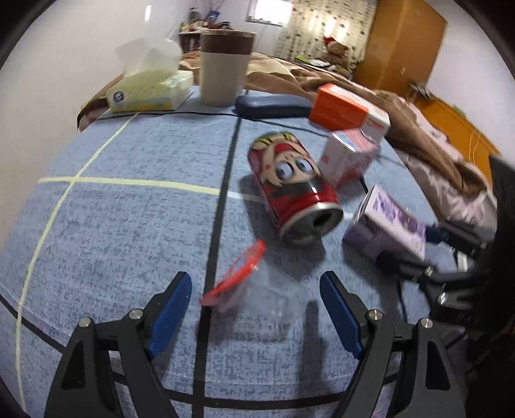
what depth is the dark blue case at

Its depth is about 26 cm.

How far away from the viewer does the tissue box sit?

Approximately 21 cm.

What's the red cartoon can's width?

It's about 4 cm across.

